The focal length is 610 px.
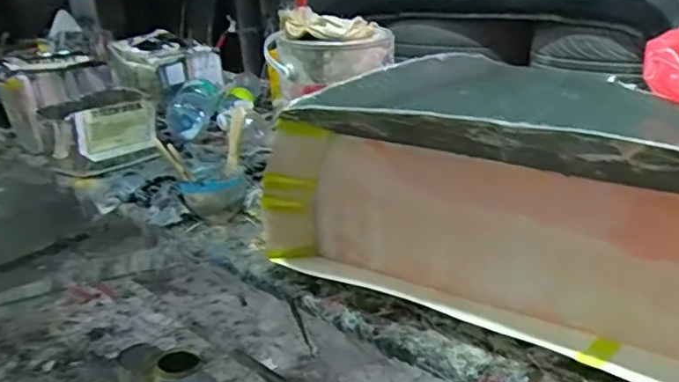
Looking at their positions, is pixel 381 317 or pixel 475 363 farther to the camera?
pixel 381 317

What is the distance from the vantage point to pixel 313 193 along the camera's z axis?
614mm

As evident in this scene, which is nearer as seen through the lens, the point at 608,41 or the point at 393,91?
the point at 393,91

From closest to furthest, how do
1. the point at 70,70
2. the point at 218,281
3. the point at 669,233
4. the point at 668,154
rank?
the point at 668,154
the point at 669,233
the point at 70,70
the point at 218,281

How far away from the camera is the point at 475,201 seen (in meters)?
0.516

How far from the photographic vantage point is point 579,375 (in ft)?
1.477

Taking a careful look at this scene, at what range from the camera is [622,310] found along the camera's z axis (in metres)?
0.475

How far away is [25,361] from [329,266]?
1.392 m

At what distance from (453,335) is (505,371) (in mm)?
57

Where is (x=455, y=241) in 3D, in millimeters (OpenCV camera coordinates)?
(105, 46, 547)

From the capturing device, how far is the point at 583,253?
47.4 centimetres

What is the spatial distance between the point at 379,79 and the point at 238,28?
2196 millimetres

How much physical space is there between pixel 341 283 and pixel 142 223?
0.341m

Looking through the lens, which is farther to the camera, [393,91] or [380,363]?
[380,363]

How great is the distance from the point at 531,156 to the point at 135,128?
709 millimetres

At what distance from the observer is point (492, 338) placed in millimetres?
501

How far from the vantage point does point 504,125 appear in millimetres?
439

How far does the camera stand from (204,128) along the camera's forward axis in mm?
1140

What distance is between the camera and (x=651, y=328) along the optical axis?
1.525 ft

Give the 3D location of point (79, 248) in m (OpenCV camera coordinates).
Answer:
(-0.823, 0.183, 1.974)

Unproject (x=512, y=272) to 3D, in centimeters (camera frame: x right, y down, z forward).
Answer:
(15.0, 7.0, 52.0)

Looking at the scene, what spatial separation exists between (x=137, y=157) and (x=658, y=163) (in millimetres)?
813

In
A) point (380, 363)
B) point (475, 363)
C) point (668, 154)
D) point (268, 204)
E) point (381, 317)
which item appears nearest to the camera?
point (668, 154)
